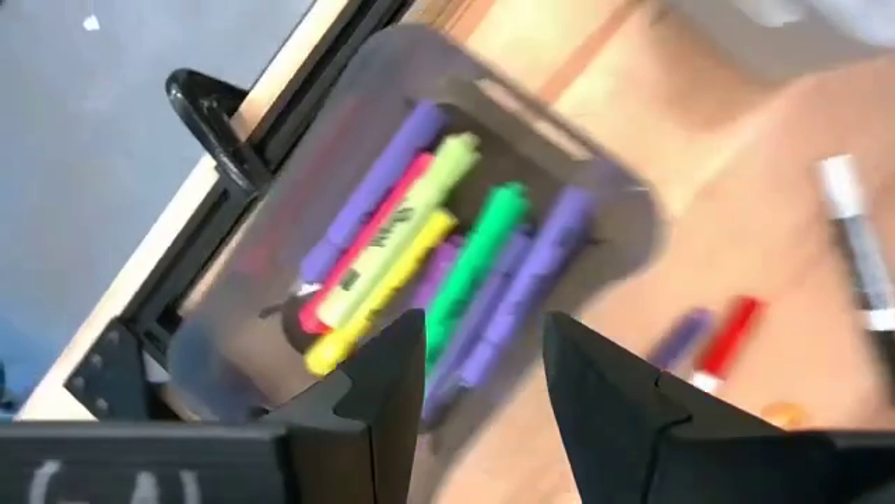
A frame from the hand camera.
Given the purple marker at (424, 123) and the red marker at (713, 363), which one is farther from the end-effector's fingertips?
red marker

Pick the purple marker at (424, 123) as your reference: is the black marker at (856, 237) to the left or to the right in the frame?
right

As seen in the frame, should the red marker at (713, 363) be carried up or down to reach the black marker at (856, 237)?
up

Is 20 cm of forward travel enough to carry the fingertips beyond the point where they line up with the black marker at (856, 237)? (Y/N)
Y

